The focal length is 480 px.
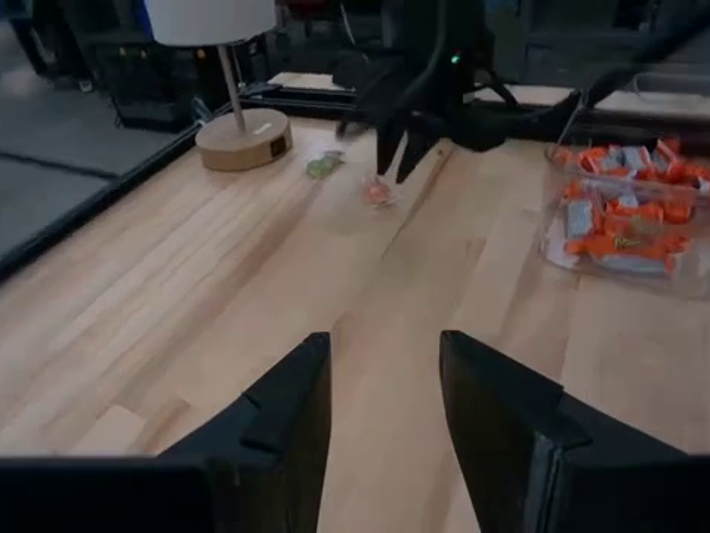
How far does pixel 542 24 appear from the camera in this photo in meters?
2.787

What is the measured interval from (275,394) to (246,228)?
0.504 metres

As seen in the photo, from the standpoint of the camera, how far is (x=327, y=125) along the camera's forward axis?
29.65 inches

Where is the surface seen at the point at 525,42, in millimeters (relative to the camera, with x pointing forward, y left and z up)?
(2803, -984, 1295)

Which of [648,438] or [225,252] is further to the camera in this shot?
[225,252]

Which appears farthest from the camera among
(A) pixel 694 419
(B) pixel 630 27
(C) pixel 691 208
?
(B) pixel 630 27

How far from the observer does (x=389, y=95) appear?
0.405 meters

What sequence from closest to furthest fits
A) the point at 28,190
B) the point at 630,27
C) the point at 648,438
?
1. the point at 648,438
2. the point at 28,190
3. the point at 630,27

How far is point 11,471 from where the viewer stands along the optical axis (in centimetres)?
3.4

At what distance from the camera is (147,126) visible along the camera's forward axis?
2928 mm

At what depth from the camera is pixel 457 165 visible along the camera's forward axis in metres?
0.622

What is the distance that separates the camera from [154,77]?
2682 mm

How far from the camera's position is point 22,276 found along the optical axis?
20.92 inches

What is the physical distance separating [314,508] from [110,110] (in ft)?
12.385

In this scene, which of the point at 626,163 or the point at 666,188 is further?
the point at 626,163

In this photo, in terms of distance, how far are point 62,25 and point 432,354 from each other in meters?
4.010

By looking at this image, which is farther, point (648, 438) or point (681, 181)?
point (681, 181)

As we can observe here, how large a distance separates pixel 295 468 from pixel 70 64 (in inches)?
168.92

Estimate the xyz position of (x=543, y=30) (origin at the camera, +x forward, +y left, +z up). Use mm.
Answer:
(2801, -1085, 1361)

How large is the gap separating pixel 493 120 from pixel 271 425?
16.82 inches

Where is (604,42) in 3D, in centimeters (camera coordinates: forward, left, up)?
(270.6, -138.2, 124.5)

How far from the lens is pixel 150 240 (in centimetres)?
56.1

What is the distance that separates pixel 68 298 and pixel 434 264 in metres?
0.384
